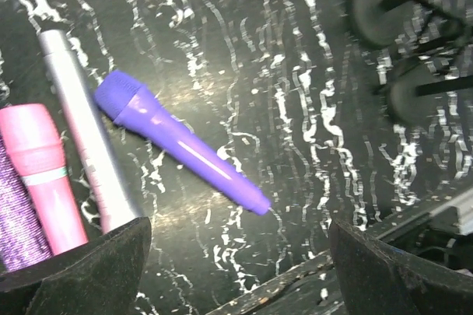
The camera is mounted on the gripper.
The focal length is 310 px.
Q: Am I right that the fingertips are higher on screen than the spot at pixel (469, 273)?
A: Yes
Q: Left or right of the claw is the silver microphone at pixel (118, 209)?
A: Left
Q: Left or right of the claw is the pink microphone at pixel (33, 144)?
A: Left
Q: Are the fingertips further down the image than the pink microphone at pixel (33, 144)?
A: Yes
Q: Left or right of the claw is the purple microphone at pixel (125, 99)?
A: Left
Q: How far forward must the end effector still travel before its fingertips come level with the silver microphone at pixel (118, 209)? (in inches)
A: Around 3.9 in
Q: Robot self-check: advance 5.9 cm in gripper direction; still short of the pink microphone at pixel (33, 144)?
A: Yes
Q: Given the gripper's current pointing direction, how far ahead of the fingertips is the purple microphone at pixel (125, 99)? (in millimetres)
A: Around 169 mm
